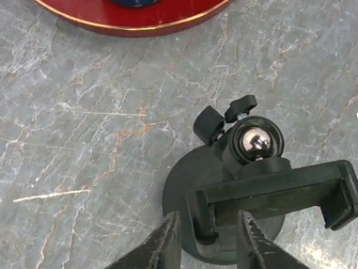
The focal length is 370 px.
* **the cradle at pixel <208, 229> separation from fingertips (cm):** 0.5
